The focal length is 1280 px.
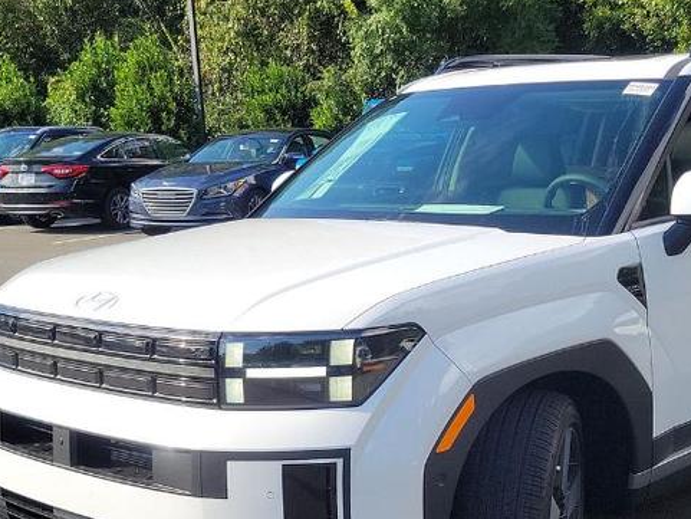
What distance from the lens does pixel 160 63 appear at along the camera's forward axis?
3218cm

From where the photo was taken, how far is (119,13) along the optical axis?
4351cm

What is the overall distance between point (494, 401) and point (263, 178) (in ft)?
48.1

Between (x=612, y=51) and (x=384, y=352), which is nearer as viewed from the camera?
(x=384, y=352)

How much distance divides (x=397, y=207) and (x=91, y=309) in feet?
4.39

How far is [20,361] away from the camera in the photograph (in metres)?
3.95

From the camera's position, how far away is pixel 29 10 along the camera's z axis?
135ft

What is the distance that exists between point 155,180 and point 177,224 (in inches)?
39.2

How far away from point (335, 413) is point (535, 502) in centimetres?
68

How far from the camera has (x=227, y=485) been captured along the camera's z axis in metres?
3.26

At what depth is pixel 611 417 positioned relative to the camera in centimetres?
406

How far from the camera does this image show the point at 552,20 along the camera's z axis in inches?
1203

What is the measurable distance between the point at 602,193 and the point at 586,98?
56 centimetres

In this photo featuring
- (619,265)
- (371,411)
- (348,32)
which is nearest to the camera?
(371,411)

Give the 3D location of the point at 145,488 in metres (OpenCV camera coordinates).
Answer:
(-0.53, 0.60, 3.40)

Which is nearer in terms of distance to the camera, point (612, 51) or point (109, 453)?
point (109, 453)

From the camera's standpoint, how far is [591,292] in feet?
12.7

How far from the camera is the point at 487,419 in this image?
3.50 meters

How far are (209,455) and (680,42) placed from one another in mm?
26754

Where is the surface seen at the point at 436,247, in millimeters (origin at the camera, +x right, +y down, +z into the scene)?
(274, -35, 3865)

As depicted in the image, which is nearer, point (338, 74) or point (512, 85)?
point (512, 85)

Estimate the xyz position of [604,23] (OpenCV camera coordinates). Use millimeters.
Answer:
(6302, -5735, 31180)

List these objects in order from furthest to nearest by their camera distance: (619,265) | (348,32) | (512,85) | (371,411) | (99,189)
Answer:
(348,32) → (99,189) → (512,85) → (619,265) → (371,411)
